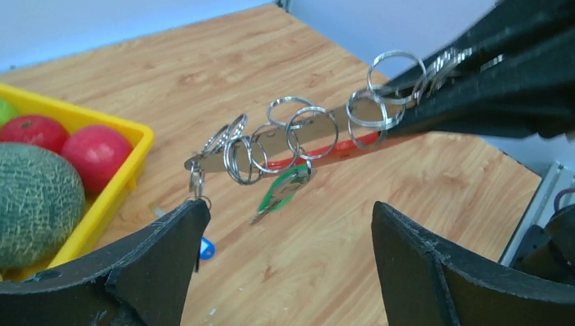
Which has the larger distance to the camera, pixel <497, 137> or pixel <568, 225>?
Pixel <568, 225>
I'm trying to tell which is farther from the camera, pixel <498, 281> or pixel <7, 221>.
Pixel <7, 221>
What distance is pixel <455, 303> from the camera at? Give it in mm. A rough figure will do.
75 mm
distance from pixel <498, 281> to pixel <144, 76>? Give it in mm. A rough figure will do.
629 mm
